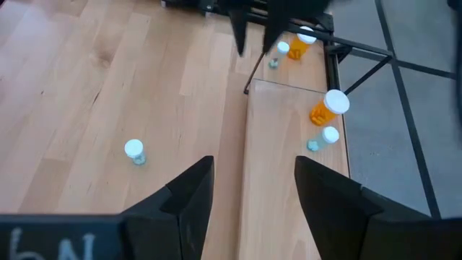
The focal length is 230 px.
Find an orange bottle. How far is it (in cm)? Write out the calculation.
Location: (333, 105)
Edges: (314, 124), (344, 94)
Apparent size = √((344 - 314)² + (124 - 94)²) = 42 px
Real size ≈ 7.8 cm
Depth = focal length · real size / apparent size = 230 · 7.8 / 42 = 42.7 cm
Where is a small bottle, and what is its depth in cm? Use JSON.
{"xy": [328, 137], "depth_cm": 37.6}
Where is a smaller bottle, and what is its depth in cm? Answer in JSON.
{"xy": [283, 46], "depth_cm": 49.8}
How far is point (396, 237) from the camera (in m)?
0.050
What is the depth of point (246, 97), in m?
0.502
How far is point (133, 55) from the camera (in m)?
0.482
